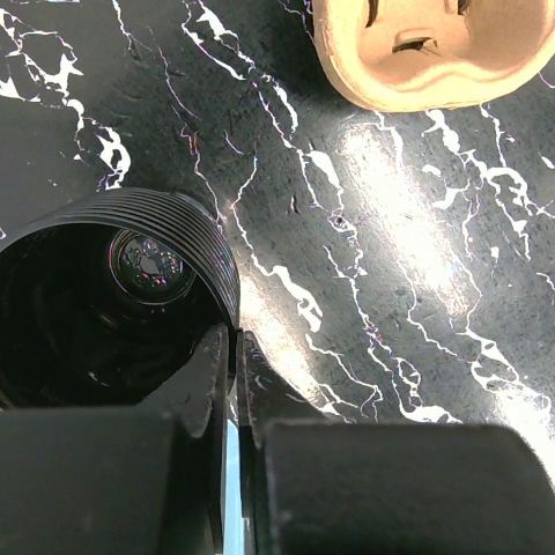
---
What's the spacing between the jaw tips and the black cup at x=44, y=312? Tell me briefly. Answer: 8.9 centimeters.
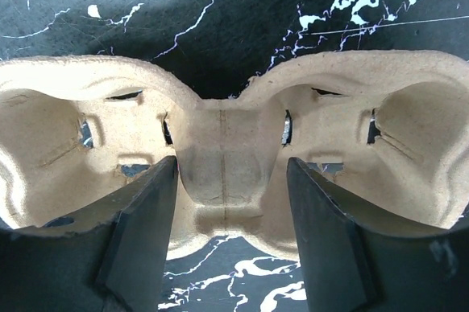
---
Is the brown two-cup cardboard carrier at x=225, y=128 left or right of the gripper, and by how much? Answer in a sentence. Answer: It comes to 0.2 centimeters left.
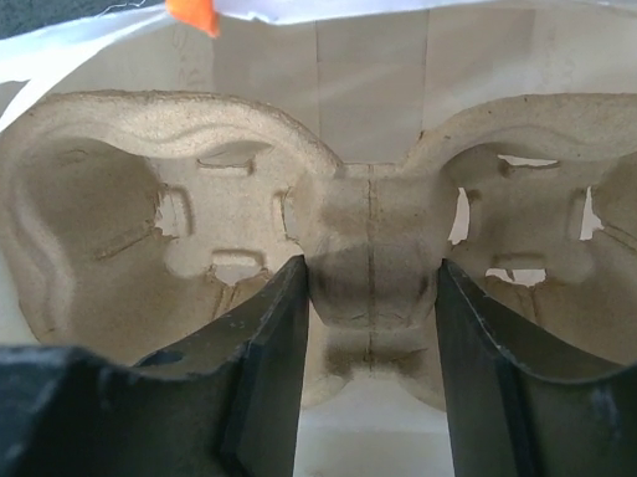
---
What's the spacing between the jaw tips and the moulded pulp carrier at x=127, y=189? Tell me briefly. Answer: 8.5 centimeters.
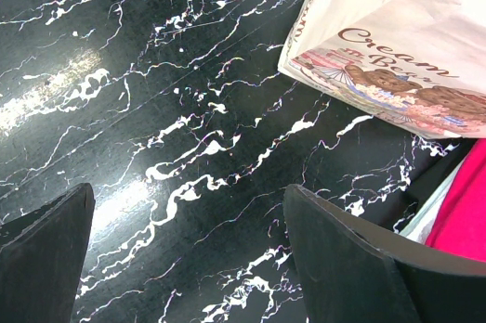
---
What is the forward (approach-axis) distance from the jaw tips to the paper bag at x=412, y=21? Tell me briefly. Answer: Something like 11.2 centimeters.
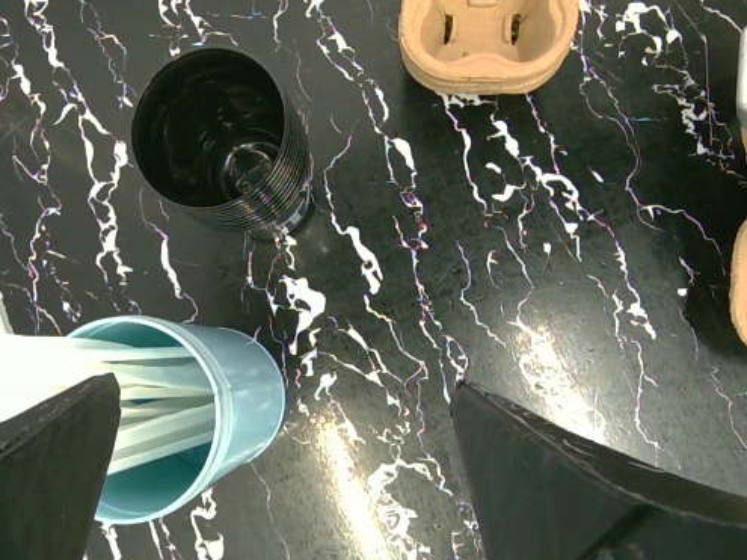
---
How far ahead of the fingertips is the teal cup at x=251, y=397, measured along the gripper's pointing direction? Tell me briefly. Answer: Approx. 10.8 centimeters.
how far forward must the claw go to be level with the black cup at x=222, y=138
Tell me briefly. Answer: 25.6 centimeters ahead.
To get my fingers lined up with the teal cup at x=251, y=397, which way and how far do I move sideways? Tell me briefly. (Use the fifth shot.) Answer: Best guess: 2.3 centimeters left.
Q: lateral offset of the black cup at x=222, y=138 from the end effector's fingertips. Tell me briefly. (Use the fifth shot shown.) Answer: 4.5 centimeters left.
